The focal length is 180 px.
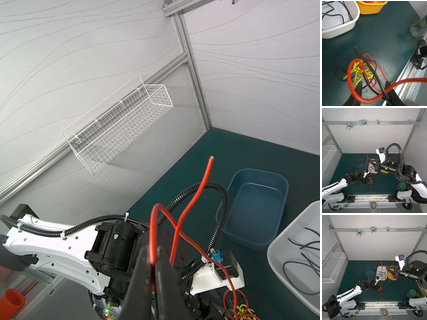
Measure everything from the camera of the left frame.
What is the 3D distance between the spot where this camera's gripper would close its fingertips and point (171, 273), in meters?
0.02

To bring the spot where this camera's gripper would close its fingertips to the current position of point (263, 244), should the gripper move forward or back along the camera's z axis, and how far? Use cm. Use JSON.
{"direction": "forward", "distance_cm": 39.0}

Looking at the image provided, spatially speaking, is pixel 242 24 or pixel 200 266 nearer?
pixel 200 266

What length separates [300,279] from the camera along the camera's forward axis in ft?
1.51

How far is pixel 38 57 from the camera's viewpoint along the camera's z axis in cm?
51.1

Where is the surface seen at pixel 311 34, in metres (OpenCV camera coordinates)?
(0.393, -0.310, 0.474)

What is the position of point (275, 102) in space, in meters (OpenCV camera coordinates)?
(0.420, -0.199, 0.667)

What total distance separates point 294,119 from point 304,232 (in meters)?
0.36

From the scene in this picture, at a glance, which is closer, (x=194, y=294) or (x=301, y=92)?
(x=194, y=294)

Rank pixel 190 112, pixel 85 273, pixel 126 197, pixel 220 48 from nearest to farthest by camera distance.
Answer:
pixel 85 273 < pixel 220 48 < pixel 126 197 < pixel 190 112

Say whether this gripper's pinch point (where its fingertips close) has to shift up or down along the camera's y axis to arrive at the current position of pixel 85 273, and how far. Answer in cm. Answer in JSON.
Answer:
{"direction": "down", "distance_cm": 19.9}

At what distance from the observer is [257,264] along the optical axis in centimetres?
51.8

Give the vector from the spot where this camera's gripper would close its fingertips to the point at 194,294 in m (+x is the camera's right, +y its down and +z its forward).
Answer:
(0.062, 0.161, 0.212)

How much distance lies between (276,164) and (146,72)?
24.10 inches

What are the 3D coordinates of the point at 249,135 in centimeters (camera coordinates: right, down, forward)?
(42.1, -11.1, 86.5)

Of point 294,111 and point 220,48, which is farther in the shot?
point 220,48

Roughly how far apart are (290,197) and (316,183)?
3.52 inches

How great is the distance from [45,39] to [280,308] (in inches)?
35.90

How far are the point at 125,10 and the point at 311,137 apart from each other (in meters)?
0.78

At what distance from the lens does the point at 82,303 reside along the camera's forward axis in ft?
2.07

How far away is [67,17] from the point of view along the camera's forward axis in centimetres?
52.5

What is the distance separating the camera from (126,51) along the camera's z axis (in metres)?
0.66

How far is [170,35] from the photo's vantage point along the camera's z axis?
0.74 m

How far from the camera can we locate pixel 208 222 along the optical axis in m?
0.66

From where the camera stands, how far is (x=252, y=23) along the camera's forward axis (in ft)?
1.83

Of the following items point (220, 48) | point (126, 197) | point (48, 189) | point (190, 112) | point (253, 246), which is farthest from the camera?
point (190, 112)

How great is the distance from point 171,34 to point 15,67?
0.58 metres
